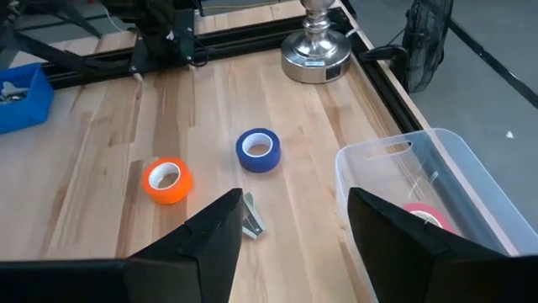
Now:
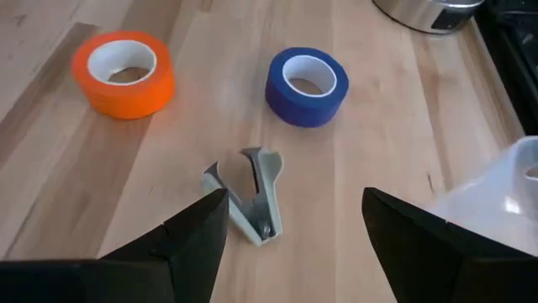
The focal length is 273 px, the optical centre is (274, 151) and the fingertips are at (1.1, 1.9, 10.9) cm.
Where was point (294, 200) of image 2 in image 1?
[269, 212]
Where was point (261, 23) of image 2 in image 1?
[225, 123]
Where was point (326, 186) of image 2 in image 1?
[284, 198]
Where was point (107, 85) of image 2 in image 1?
[161, 190]
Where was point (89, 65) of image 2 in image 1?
[149, 183]
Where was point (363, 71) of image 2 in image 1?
[292, 124]
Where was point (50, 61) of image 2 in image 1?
[128, 187]
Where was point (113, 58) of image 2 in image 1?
[158, 175]
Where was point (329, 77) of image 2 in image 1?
[267, 141]
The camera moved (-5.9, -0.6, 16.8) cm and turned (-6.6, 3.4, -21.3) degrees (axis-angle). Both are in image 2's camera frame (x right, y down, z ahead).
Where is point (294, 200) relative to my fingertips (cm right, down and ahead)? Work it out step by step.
Match in image 1: (269, 212)
Lens distortion: small
With the camera's turn undone = (269, 212) rotated by (6.6, -3.4, 21.3) degrees = (238, 172)
Disparity in x = 238 − 294 = -56 px
Pixels from centre = 238 − 274 = -36 px
Depth = (focal length × move right − pixels from centre × move ahead) / disparity = (273 × (-5.9) − (-36) × 16.8) / (-56) = (-1610.7 − (-604.8)) / (-56) = -1005.9 / (-56) = 18.0 cm
Right of the camera = (x − centre x) × depth / focal length = (294 − 274) × 18.0 / 273 = 1.3 cm
Down from the camera = (y − centre y) × depth / focal length = (200 − 151) × 18.0 / 273 = 3.2 cm
Offset = (right, down, depth) − fingertips = (1.3, 3.2, 18.0) − (1.1, 1.9, 10.9) = (0.2, 1.3, 7.1) cm
Would the fingertips close on that exact spot? no
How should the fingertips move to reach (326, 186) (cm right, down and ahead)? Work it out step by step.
Match in image 1: (284, 198)
Lens distortion: small
With the camera's turn undone = (284, 198) rotated by (6.6, -3.4, 21.3) degrees = (256, 164)
Disparity in x = 256 − 326 = -70 px
Pixels from centre = 256 − 274 = -18 px
Depth = (focal length × move right − pixels from centre × move ahead) / disparity = (273 × (-5.9) − (-18) × 16.8) / (-70) = (-1610.7 − (-302.4)) / (-70) = -1308.3 / (-70) = 18.7 cm
Right of the camera = (x − centre x) × depth / focal length = (326 − 274) × 18.7 / 273 = 3.6 cm
Down from the camera = (y − centre y) × depth / focal length = (186 − 151) × 18.7 / 273 = 2.4 cm
Offset = (right, down, depth) − fingertips = (3.6, 2.4, 18.7) − (1.1, 1.9, 10.9) = (2.5, 0.5, 7.8) cm
Would the fingertips close on that exact spot? no
